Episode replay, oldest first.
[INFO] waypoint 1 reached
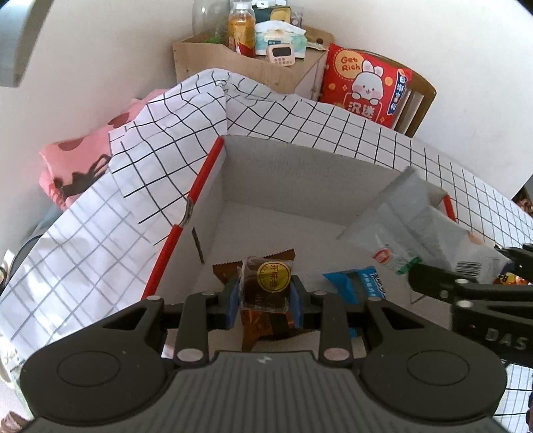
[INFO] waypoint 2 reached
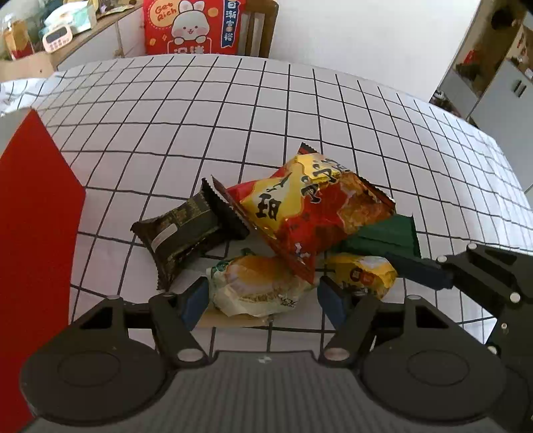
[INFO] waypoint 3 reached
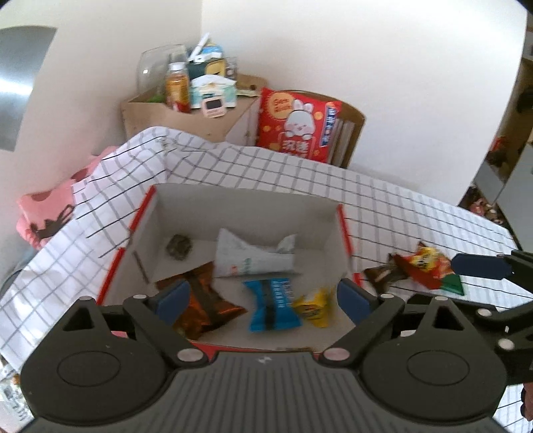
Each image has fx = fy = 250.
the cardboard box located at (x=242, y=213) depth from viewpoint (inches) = 14.4
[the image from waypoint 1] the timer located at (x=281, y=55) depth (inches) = 21.3
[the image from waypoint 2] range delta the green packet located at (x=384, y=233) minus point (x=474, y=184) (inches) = -2.9
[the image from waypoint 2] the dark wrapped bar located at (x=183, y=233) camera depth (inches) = 6.2
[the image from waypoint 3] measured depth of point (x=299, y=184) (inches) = 21.4
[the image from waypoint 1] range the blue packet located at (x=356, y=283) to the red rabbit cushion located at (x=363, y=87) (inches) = 33.6
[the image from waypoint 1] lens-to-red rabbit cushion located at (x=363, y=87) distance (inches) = 31.5
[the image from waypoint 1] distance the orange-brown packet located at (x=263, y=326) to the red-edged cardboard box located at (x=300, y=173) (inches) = 6.6
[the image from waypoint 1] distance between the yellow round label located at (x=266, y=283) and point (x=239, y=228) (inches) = 7.0
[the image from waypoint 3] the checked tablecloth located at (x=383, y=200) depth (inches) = 21.5
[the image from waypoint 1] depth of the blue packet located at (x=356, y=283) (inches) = 9.7
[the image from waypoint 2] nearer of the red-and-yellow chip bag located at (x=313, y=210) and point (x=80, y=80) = red-and-yellow chip bag located at (x=313, y=210)
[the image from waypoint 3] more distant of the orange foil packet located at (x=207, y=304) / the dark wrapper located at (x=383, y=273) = dark wrapper
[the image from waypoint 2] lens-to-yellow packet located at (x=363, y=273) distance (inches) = 5.8
